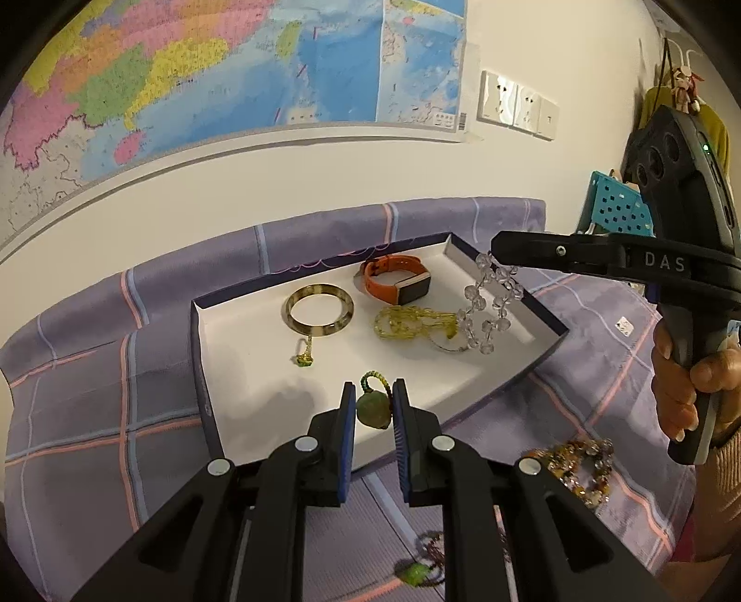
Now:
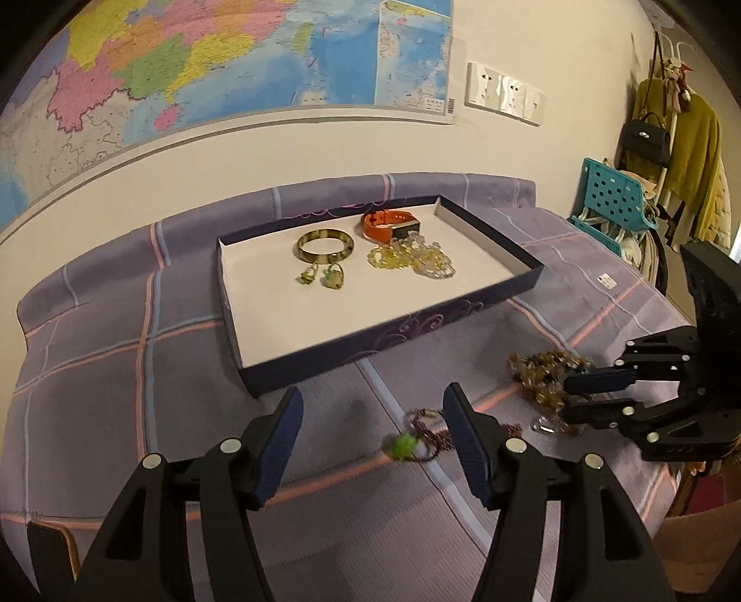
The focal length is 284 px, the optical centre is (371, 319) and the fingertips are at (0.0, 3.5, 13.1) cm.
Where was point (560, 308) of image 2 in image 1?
[581, 374]
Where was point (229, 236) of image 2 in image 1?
[207, 297]
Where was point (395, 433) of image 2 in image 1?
[407, 558]
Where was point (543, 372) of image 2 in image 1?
[563, 471]
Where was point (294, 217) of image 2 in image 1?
[281, 272]
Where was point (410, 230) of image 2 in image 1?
[420, 288]
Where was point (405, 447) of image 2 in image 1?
[419, 573]
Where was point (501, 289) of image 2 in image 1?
[526, 369]
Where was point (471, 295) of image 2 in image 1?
[495, 391]
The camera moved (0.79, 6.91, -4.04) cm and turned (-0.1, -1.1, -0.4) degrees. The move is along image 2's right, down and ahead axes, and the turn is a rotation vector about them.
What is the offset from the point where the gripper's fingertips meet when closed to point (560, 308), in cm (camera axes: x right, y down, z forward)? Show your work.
Match in image 1: (581, 374)
Lens distortion: too large to triangulate
Estimated depth ≈ 25.8 cm
Right of the camera ≈ 20.4 cm
Down from the camera ≈ -1.2 cm
Offset = (right, down, depth) - fingertips = (20.4, -1.2, 25.8) - (0.0, 3.5, 13.1) = (20.4, -4.7, 12.7) cm
If I closed now, would that point be between the fingertips? no
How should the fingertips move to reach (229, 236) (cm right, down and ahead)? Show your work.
Match in image 1: (207, 297)
Lens distortion: too large to triangulate
Estimated depth ≈ 27.0 cm
Right of the camera ≈ -15.3 cm
Down from the camera ≈ -9.0 cm
Offset = (right, down, depth) - fingertips = (-15.3, -9.0, 27.0) - (0.0, 3.5, 13.1) = (-15.3, -12.5, 13.9) cm
If I closed now, would that point be between the fingertips? no
